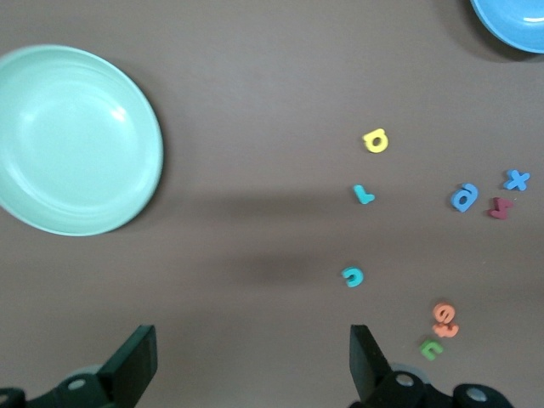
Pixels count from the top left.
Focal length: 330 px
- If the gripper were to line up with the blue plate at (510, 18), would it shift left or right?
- Right.
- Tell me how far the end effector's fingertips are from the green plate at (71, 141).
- 0.324 m.
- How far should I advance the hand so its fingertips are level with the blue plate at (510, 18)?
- 0.217 m.
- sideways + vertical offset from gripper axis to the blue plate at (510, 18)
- Right: 0.268 m and up: 0.251 m.
